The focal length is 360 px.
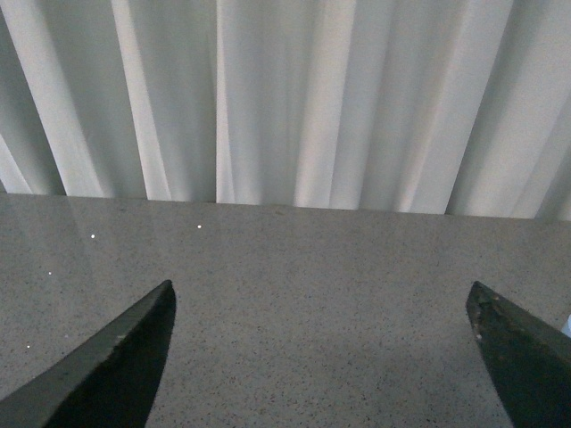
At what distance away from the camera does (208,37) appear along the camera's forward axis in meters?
0.561

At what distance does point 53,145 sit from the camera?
63.4 centimetres

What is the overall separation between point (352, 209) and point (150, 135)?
391 millimetres

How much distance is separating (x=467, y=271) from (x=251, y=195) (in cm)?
39.2

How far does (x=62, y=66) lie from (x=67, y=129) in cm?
10.7

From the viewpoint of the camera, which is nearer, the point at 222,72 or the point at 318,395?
the point at 318,395

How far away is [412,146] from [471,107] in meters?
0.107

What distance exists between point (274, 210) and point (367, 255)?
0.207 metres

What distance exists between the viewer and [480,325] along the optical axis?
9.3cm

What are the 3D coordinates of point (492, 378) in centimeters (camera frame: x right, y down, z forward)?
(5.2, 4.0, 8.9)

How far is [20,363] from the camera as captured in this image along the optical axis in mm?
377

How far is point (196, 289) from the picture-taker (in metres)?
0.482

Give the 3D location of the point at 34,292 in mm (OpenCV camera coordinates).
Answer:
(-334, 98, 470)

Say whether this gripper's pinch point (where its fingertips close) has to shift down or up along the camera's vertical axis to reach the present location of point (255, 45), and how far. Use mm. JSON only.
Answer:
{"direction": "up", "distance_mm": 281}

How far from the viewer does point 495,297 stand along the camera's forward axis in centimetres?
9.0

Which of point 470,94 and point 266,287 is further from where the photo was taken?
point 470,94

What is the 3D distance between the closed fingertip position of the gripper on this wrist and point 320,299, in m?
0.381

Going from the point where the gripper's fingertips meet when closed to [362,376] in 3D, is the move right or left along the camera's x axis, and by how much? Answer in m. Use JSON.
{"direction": "right", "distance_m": 0.072}

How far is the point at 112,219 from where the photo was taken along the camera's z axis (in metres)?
0.638

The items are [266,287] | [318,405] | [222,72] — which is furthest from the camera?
[222,72]

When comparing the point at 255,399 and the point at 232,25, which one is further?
the point at 232,25

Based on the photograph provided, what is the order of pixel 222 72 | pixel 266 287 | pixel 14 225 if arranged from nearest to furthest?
pixel 266 287 → pixel 222 72 → pixel 14 225

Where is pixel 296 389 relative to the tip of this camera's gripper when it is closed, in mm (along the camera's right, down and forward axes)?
(3, 150, 256)

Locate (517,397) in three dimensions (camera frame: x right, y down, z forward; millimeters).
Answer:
(53, 41, 81)

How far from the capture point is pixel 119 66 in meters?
0.562

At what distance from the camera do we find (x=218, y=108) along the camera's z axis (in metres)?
0.569

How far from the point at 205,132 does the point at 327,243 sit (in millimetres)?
298
